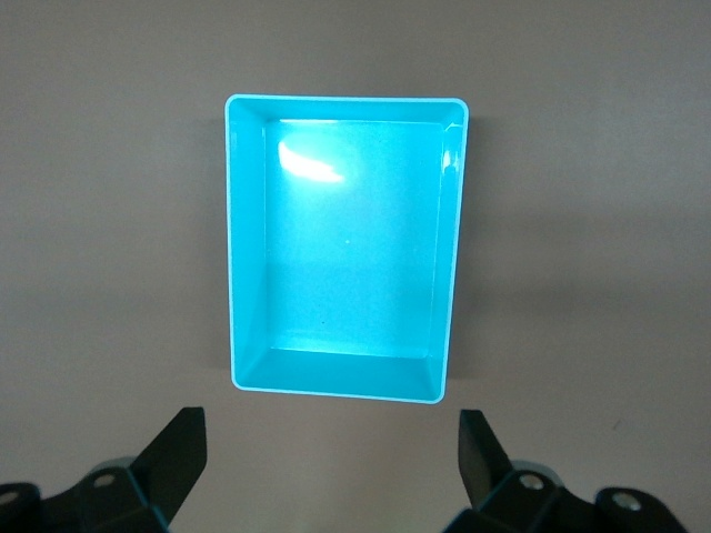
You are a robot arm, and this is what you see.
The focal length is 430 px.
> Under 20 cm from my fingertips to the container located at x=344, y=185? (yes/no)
No
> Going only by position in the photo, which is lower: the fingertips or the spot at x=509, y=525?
The spot at x=509, y=525
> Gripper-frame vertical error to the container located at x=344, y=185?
Up 13.5 cm
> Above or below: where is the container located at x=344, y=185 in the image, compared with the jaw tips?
Above
